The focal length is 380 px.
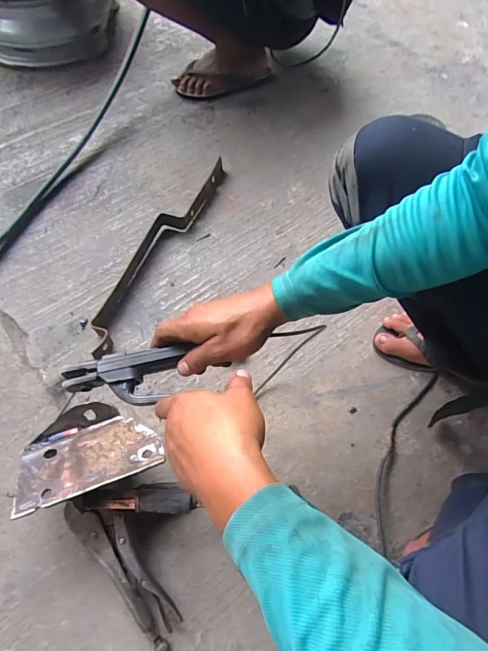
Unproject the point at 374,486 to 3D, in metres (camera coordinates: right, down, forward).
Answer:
(0.195, 0.241, 0.567)

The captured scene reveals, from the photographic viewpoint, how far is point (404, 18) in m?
1.177

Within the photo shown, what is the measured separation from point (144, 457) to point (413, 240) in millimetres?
395

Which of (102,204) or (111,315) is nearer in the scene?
(111,315)

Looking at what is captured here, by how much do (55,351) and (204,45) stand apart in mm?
896

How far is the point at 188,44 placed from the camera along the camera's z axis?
1.044 metres

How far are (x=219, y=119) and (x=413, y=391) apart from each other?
74.7cm

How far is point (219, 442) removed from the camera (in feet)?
0.855

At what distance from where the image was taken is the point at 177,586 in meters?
0.504

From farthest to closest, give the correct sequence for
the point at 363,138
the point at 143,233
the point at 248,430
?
the point at 143,233 → the point at 363,138 → the point at 248,430

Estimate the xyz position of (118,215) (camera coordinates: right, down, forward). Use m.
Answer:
(-0.254, -0.221, 0.780)

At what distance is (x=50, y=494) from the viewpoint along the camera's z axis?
18.35 inches

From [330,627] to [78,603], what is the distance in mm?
451

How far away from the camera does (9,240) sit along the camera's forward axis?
2.434ft

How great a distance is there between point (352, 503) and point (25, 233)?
758 millimetres

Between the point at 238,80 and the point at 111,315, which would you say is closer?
the point at 111,315

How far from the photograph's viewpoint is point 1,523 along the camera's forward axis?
532 millimetres

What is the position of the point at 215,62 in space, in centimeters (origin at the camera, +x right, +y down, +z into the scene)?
(-6.7, -62.1, 92.0)

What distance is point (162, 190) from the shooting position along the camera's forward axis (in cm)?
81.4

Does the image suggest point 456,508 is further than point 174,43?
No

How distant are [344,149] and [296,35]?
67.3 centimetres

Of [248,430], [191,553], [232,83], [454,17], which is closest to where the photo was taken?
[248,430]

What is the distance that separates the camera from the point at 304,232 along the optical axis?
2.576ft
